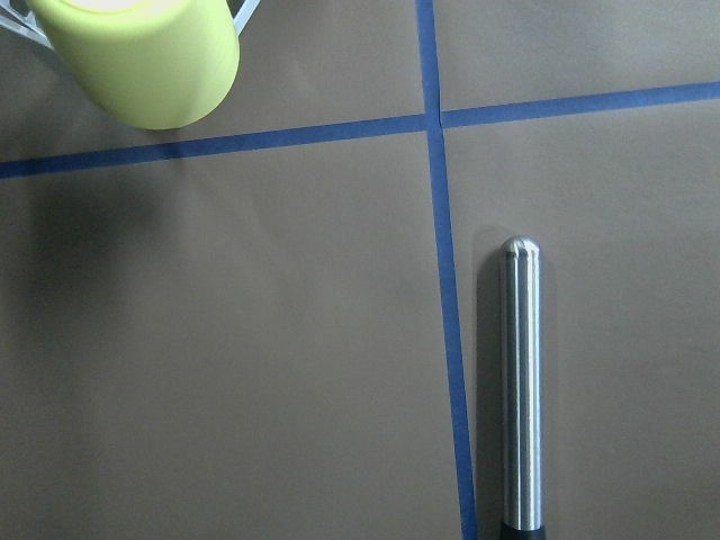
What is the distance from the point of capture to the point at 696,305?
31.4 cm

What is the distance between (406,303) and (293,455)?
0.122 metres

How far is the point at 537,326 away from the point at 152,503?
271 millimetres

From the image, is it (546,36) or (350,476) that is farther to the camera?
(350,476)

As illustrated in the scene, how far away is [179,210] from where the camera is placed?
322 mm

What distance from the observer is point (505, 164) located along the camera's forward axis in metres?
0.311

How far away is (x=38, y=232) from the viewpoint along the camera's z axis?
32.7cm

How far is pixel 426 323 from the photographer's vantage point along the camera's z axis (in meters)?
0.323

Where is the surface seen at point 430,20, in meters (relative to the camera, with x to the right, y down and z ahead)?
(0.041, -0.147, 0.304)

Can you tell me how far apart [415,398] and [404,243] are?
0.321 ft

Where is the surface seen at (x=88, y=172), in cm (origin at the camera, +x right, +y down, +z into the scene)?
(-16.8, -6.2, 32.2)

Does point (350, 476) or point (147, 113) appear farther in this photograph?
point (350, 476)

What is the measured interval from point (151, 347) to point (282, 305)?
0.291 ft

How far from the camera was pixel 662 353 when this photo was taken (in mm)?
318

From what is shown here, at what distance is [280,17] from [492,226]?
0.176m

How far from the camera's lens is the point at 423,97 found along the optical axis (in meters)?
0.309

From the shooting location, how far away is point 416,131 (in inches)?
12.25

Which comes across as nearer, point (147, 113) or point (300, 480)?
point (147, 113)

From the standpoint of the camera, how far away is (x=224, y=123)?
316 millimetres

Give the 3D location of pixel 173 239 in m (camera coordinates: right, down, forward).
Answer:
(-0.116, -0.021, 0.324)

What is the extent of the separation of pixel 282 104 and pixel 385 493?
25.1 centimetres
